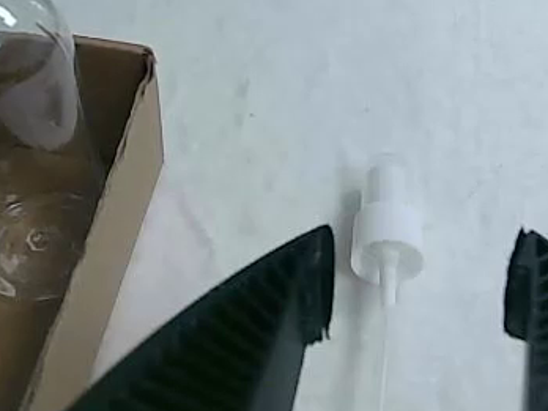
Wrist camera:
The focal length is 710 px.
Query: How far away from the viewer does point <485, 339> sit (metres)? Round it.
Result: approximately 0.26 m
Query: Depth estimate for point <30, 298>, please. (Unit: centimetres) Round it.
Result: approximately 25 cm
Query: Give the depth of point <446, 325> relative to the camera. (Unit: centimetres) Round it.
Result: approximately 26 cm
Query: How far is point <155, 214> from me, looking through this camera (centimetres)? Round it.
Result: approximately 28 cm
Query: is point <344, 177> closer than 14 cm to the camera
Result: no
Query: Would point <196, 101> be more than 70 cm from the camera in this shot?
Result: no
